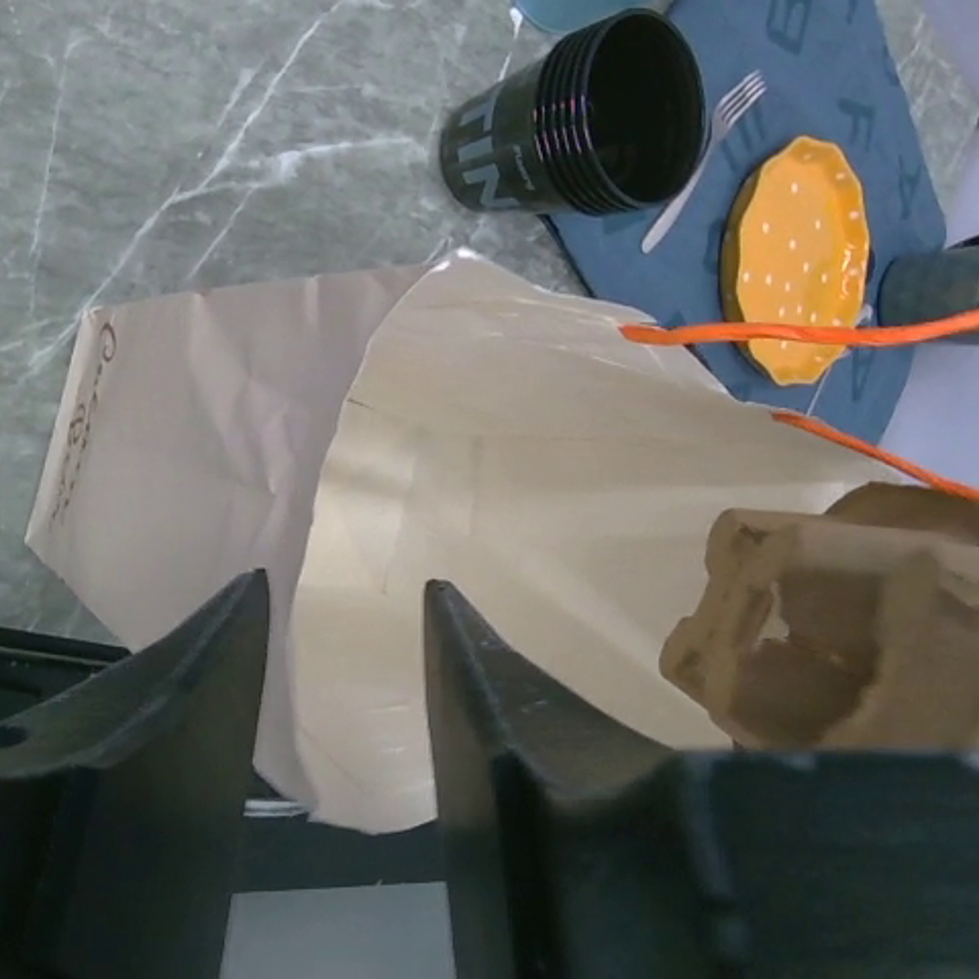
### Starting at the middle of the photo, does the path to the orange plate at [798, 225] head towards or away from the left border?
away from

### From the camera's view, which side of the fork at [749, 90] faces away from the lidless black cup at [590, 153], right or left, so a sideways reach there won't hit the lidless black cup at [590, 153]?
right

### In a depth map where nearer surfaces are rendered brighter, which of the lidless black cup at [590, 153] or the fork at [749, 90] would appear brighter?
the lidless black cup

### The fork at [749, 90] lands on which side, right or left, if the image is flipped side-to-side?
left

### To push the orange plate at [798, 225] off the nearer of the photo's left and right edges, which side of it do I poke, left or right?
left

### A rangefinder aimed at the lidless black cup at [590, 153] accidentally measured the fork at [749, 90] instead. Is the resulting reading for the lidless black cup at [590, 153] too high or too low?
too high

